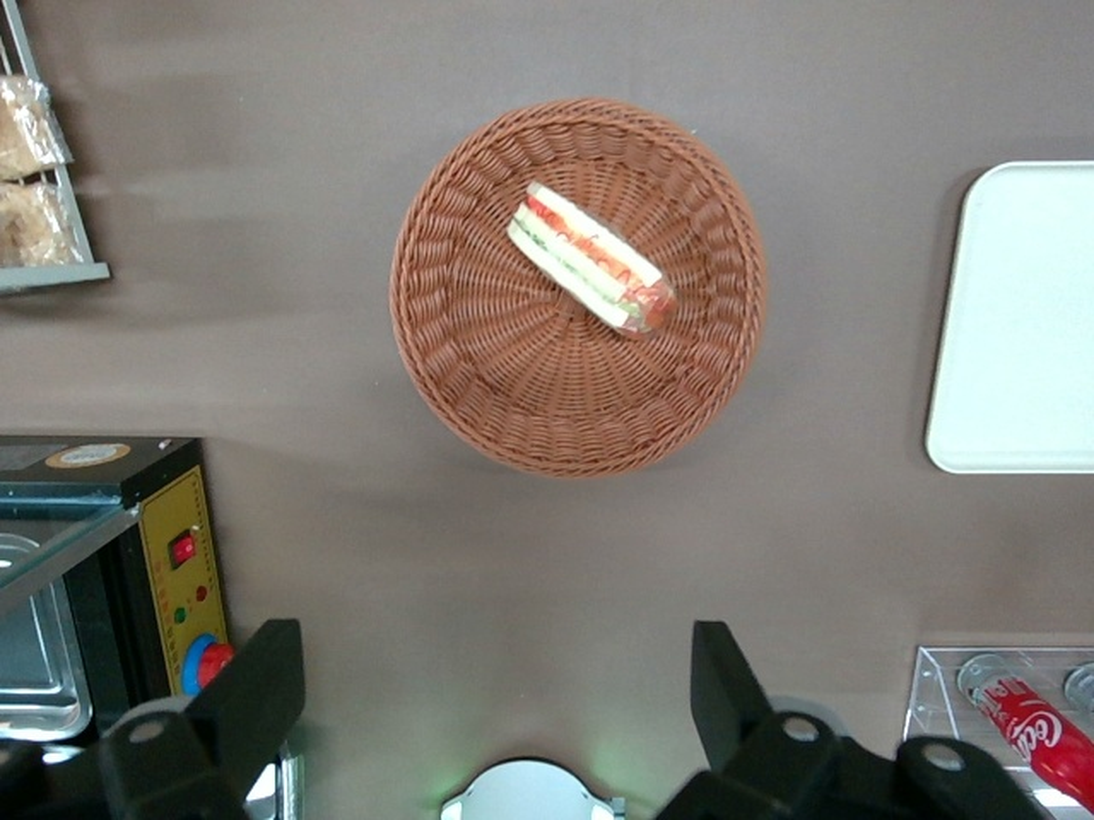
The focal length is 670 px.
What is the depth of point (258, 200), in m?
0.563
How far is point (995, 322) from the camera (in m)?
0.571
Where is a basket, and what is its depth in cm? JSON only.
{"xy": [518, 368], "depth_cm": 58.3}
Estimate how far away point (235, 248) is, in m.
0.574
